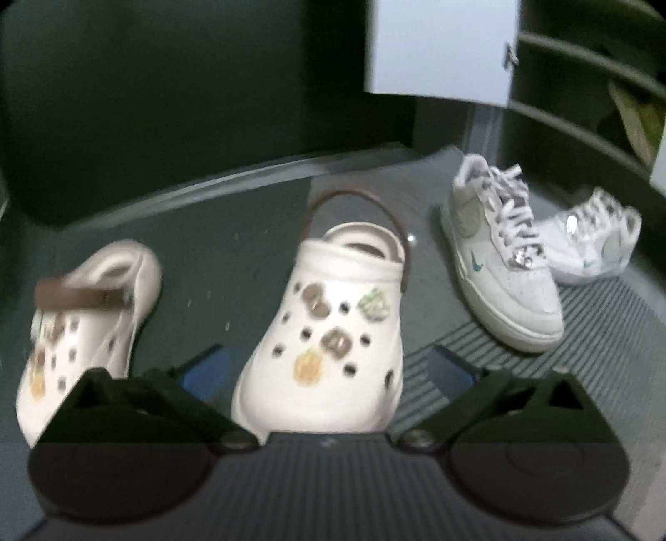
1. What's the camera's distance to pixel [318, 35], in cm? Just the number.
46
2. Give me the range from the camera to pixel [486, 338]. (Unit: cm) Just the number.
25
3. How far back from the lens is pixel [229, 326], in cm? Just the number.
26
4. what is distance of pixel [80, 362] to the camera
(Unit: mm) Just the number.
178
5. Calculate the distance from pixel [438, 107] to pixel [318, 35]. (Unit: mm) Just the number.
293
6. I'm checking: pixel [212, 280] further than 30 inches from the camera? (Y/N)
N
